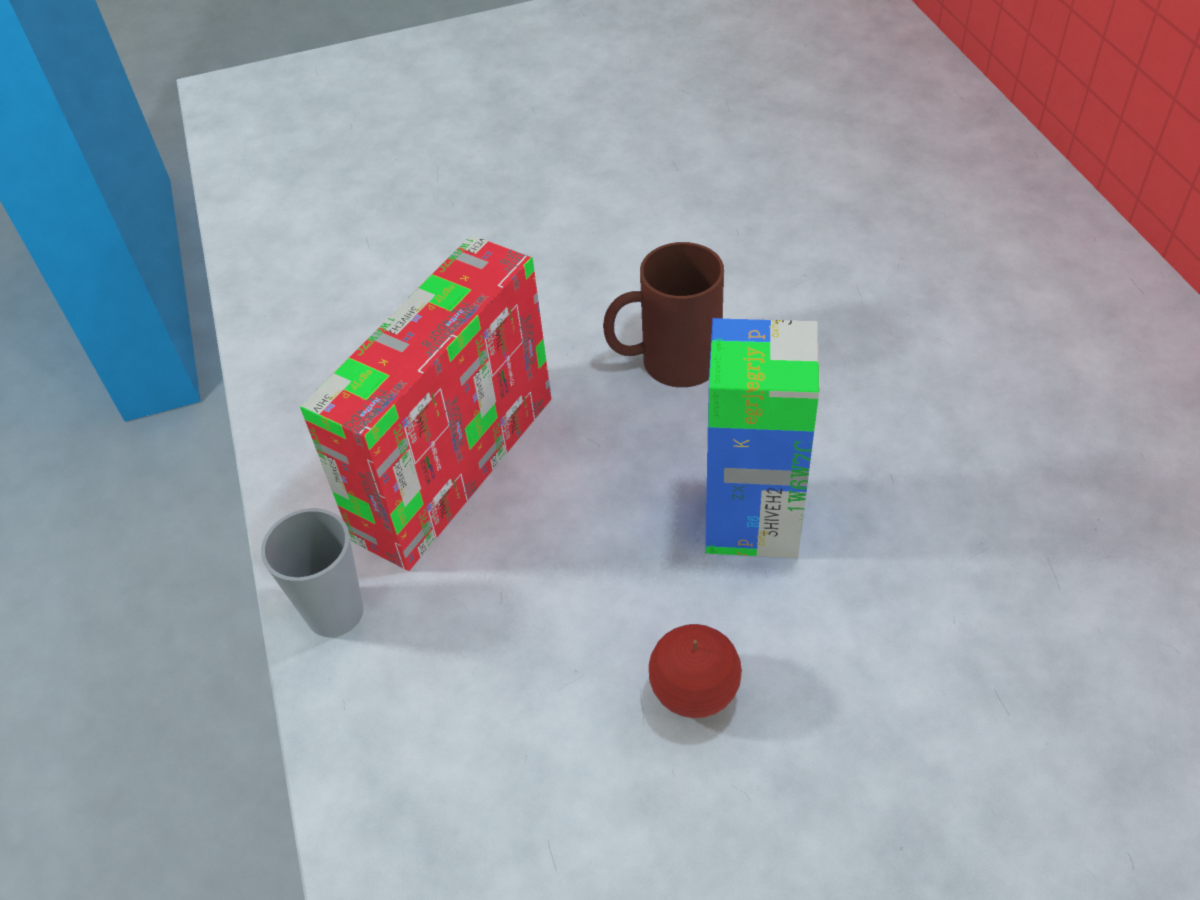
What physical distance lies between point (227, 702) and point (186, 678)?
0.08 metres

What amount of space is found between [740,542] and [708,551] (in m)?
0.03

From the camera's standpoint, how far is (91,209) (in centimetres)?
177.6

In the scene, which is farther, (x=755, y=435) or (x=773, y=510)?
(x=773, y=510)

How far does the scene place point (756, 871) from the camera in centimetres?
79.1

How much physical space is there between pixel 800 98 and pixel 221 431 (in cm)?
121.5

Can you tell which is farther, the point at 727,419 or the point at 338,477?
the point at 338,477

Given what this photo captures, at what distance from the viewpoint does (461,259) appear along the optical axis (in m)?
0.95

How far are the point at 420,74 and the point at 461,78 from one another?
0.05 metres

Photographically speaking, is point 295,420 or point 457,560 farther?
point 295,420

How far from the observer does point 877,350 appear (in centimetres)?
109.2

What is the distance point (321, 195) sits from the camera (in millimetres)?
1290

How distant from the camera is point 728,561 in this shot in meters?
0.95

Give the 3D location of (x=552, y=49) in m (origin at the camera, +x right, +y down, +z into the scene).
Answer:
(-0.059, -0.496, 1.450)

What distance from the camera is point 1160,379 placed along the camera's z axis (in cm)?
104.9

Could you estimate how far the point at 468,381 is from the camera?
930mm

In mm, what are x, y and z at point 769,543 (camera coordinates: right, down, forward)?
(136, 75, 937)
